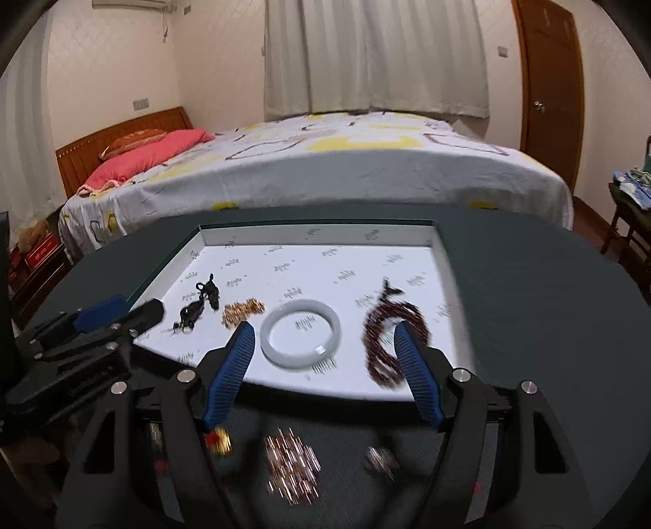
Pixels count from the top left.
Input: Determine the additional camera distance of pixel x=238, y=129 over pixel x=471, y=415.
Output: Compared with pixel x=471, y=415, pixel x=238, y=129 is farther from the lens by 165.4 cm.
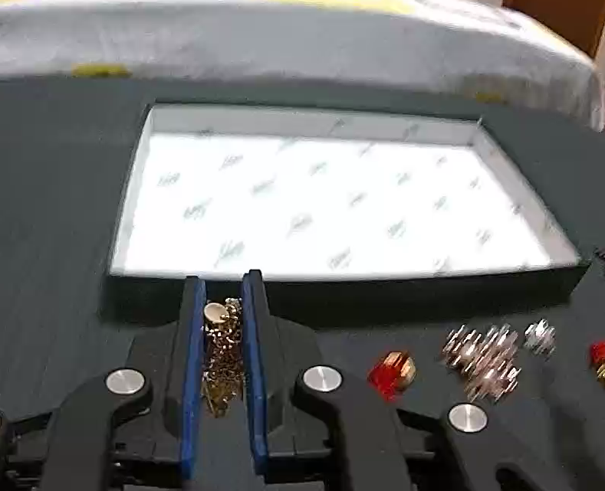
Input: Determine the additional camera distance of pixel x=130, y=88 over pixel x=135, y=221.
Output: Compared with pixel x=135, y=221, pixel x=130, y=88 is farther from the lens by 19.2 cm.
